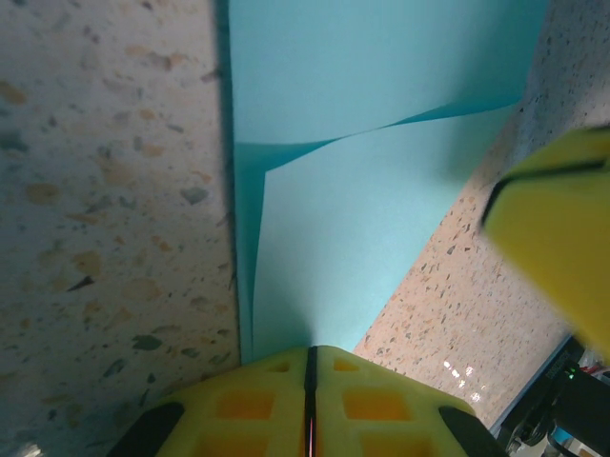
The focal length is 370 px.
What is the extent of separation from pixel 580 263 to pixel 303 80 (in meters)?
0.06

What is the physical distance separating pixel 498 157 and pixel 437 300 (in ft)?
0.17

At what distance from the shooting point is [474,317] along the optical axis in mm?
165

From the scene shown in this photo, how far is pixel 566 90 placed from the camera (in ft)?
0.44

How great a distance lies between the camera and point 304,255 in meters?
0.08

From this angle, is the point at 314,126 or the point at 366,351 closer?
the point at 314,126

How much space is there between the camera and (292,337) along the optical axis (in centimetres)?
8.6

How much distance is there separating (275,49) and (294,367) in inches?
2.33

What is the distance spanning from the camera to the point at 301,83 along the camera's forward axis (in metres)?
0.06

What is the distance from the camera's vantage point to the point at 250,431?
0.184 feet

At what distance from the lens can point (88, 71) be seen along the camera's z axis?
0.140ft

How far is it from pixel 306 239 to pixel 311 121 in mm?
24

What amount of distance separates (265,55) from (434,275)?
93 mm

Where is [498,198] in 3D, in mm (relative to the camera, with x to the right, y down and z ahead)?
(41, -6, 79)

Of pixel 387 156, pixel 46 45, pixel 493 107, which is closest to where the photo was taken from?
pixel 46 45

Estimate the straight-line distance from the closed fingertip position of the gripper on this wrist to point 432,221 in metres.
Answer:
0.05

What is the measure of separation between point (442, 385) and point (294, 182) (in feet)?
0.49

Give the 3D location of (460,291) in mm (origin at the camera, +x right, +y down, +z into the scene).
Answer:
(61, 25, 144)

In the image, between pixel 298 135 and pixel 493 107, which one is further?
pixel 493 107

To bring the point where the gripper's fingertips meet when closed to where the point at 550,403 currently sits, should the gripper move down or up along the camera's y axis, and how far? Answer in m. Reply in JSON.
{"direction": "down", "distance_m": 0.140}

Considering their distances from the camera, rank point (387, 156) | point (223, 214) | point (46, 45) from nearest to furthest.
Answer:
1. point (46, 45)
2. point (223, 214)
3. point (387, 156)

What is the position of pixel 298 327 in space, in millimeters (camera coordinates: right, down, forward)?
(-1, 23, 86)

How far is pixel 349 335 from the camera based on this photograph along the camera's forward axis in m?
0.10

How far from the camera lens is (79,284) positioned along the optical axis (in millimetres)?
51

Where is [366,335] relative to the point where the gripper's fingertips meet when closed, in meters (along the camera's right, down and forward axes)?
(0.017, -0.003, 0.016)

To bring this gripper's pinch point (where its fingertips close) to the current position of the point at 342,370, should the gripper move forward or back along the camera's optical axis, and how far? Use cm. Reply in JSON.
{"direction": "back", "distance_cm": 1.8}
